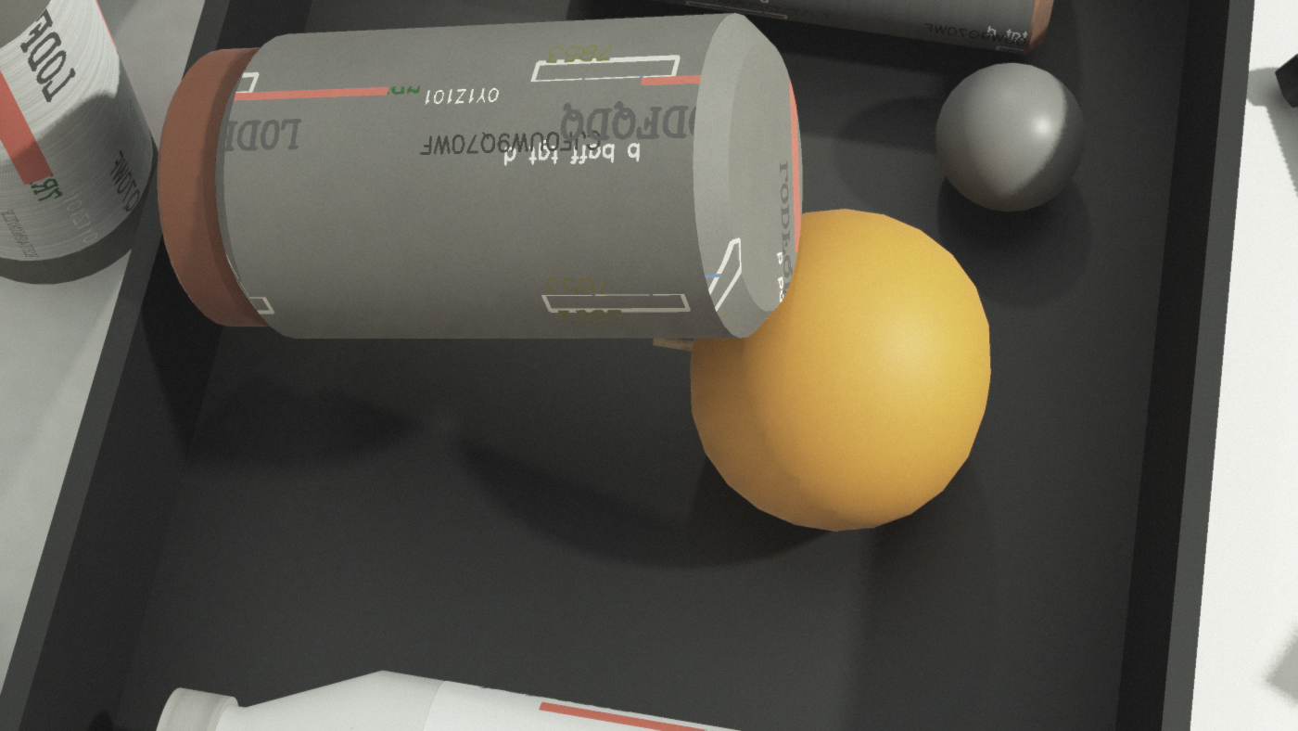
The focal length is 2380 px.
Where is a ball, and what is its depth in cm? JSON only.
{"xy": [1010, 136], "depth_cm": 62.2}
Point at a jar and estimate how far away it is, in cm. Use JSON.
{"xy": [489, 181], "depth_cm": 51.8}
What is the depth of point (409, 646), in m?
0.607
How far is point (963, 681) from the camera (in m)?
0.602
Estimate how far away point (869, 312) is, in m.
0.556
